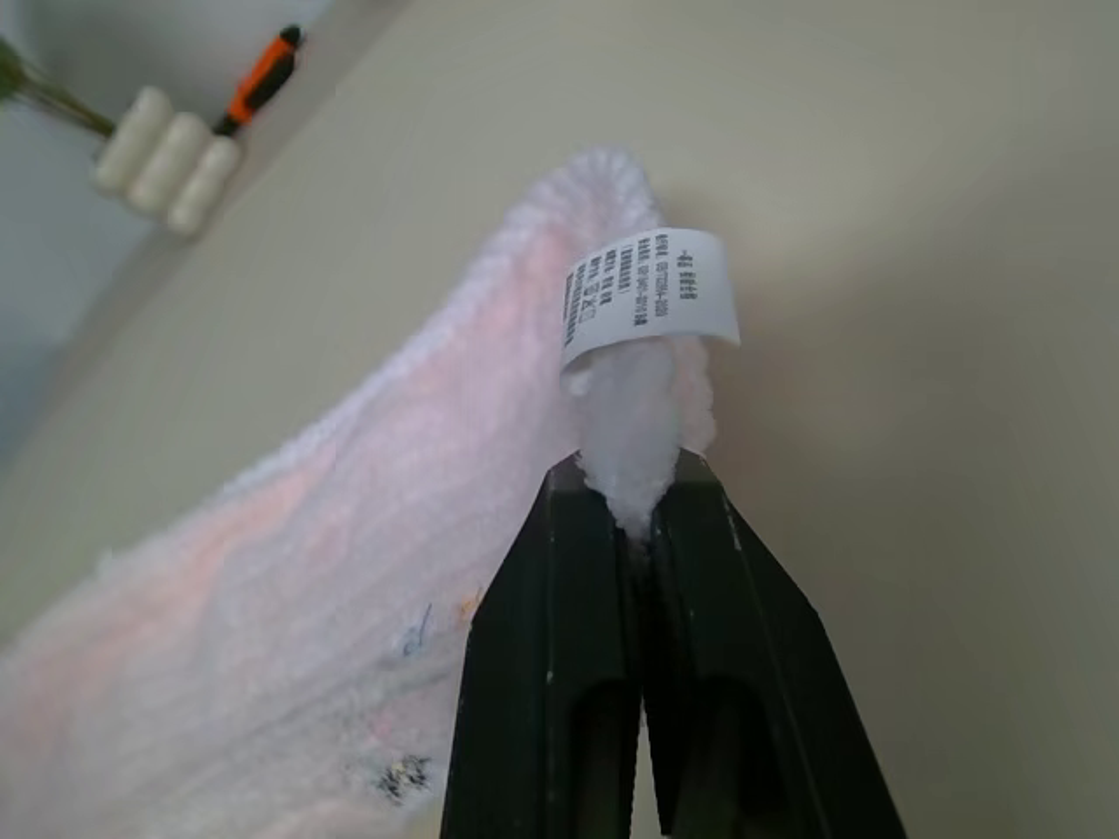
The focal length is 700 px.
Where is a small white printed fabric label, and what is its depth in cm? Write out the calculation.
Pixel: (651, 296)
Opposite edges: (562, 304), (730, 281)
Size in pixels = √((730 − 562)² + (304 − 281)²) = 170 px
Actual size ≈ 2.4 cm
Distance = focal length × actual size / size in pixels = 700 × 2.4 / 170 = 9.9 cm
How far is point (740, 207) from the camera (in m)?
0.155
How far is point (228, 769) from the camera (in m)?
0.156
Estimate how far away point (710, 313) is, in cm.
8.8
